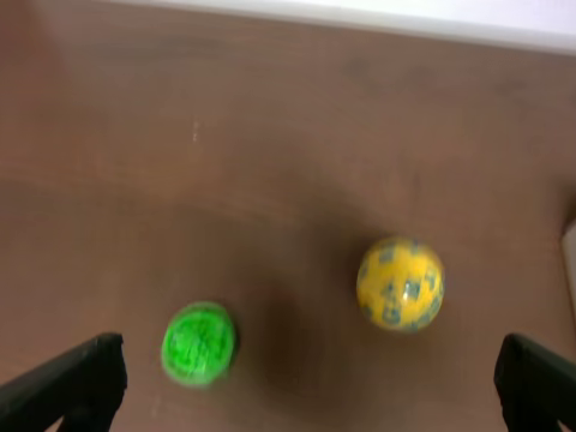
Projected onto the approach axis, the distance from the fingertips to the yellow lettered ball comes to 6.0 inches.
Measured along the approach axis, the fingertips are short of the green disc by 5.7 inches.
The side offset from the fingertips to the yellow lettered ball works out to 2.6 inches right.
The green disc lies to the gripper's left.
